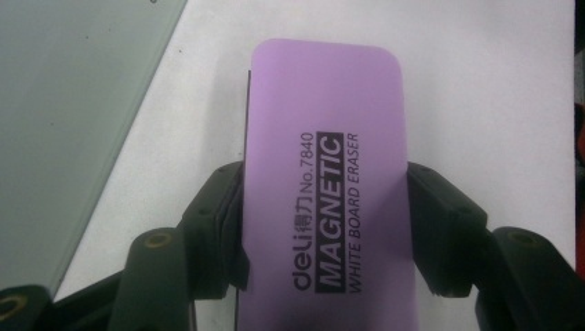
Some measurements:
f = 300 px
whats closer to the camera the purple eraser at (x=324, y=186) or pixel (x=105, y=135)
The purple eraser at (x=324, y=186).
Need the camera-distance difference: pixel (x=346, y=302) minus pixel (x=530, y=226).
-5.4 centimeters.
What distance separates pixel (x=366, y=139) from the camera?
8.2 centimeters.
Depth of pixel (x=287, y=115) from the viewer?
8.0 centimeters.
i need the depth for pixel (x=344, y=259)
7.4 centimeters.
